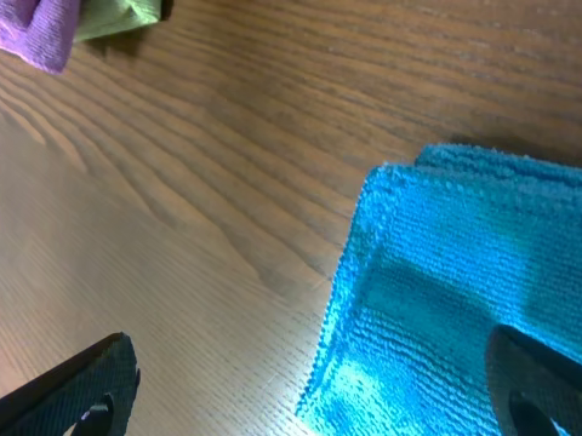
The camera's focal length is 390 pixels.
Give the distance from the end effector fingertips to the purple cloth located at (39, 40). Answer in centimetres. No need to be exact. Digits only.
22
